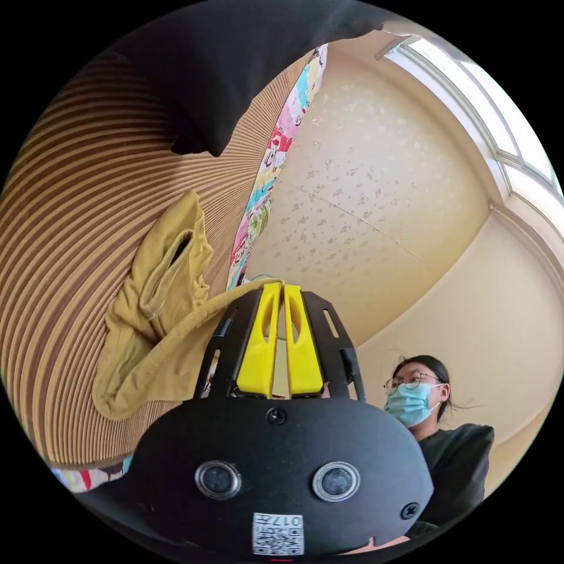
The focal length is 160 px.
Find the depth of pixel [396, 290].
The depth is 76 inches.
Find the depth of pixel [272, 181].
The depth is 42 inches.
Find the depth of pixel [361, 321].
The depth is 94 inches.
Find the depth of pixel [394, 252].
The depth is 62 inches.
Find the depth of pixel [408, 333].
The depth is 80 inches.
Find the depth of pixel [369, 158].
The depth is 39 inches.
